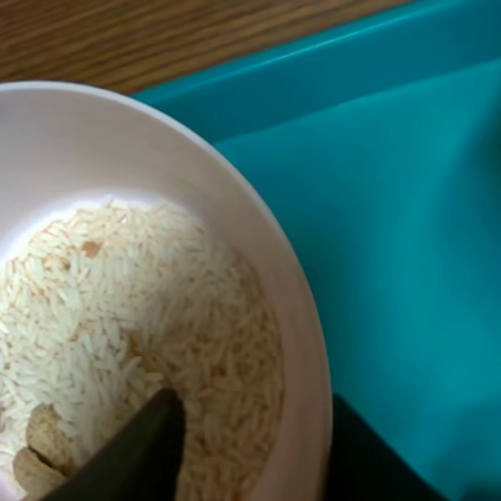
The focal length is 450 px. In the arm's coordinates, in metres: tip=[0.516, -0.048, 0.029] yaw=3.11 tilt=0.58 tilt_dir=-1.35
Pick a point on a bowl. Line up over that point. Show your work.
Bowl: at (18, 148)
Going straight down, the gripper lands at: (256, 397)
Error right in the picture ≈ -0.054 m
Error up in the picture ≈ 0.057 m
Picture right, in the arm's axes = (cos(yaw), sin(yaw)) = (cos(3.11), sin(3.11)) = (-1.000, 0.032)
Picture up, in the arm's axes = (-sin(yaw), cos(yaw)) = (-0.032, -1.000)
Move = error right × picture right + error up × picture up = -0.054 × (-1.000, 0.032) + 0.057 × (-0.032, -1.000) = (0.052, -0.059) m
Goal = tip + move = (0.516, -0.048) + (0.052, -0.059) = (0.568, -0.107) m
Length of the move = √(0.052² + (-0.059)²) = 0.079 m
Lined up already (within 0.02 m)? 0.079 ≥ 0.02, so no
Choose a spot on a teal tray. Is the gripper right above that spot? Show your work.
Teal tray: at (393, 124)
Going straight down, the gripper lands at: (256, 397)
Error right in the picture ≈ 0.035 m
Error up in the picture ≈ 0.070 m
Picture right, in the arm's axes = (cos(yaw), sin(yaw)) = (cos(3.11), sin(3.11)) = (-1.000, 0.032)
Picture up, in the arm's axes = (-sin(yaw), cos(yaw)) = (-0.032, -1.000)
Move = error right × picture right + error up × picture up = 0.035 × (-1.000, 0.032) + 0.070 × (-0.032, -1.000) = (-0.037, -0.069) m
Goal = tip + move = (0.516, -0.048) + (-0.037, -0.069) = (0.479, -0.117) m
Length of the move = √((-0.037)² + (-0.069)²) = 0.078 m
Lined up (within 0.02 m)? 0.078 ≥ 0.02, so no
